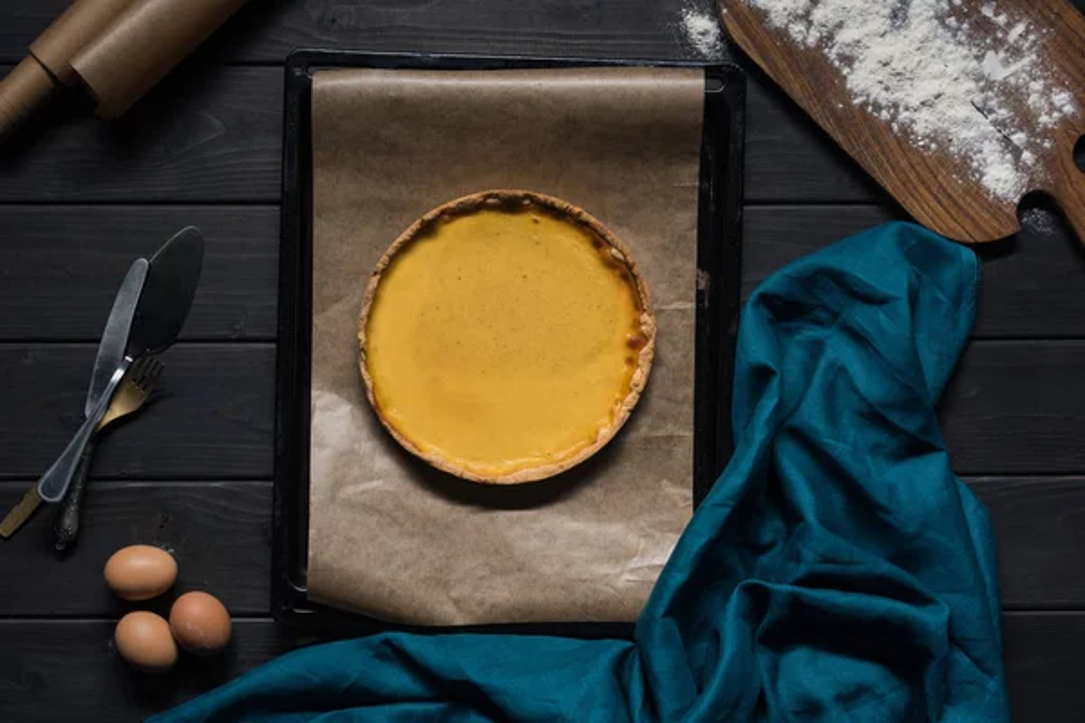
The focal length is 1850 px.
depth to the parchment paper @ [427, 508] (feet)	5
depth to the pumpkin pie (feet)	5
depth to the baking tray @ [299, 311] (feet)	5
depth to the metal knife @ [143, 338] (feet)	5
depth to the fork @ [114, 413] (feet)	5
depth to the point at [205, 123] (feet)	5
